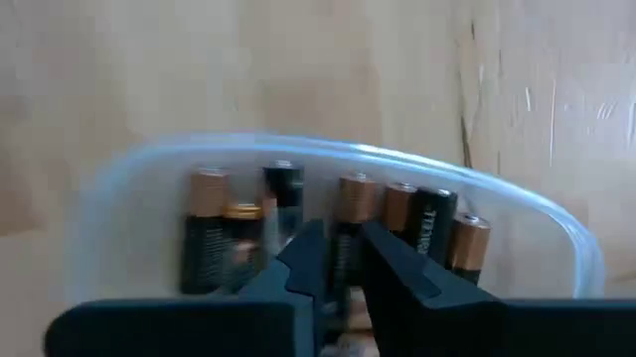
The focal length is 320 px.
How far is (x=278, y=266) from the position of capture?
0.071 meters

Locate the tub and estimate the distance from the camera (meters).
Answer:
(522, 203), 0.122 meters

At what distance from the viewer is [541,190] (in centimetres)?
13.6

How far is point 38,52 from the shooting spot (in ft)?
0.352

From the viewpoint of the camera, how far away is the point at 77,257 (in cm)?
12.4

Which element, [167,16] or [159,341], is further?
[167,16]

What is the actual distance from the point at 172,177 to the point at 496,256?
0.129m

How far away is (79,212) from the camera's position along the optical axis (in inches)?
4.73

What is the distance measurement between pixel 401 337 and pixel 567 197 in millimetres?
118

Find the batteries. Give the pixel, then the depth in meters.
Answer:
(210, 233), 0.102 meters

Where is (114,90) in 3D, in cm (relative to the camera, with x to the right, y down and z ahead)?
(-7.1, -3.1, 11.2)

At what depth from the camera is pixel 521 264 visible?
5.09 inches

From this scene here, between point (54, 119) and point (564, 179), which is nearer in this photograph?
point (54, 119)

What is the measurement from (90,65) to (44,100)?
0.021 metres

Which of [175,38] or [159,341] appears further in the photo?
[175,38]

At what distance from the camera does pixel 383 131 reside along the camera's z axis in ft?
0.409

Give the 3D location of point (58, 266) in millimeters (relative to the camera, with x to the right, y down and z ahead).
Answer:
(-101, 34, 124)

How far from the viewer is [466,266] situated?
10.6 centimetres

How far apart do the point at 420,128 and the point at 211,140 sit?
0.080 meters
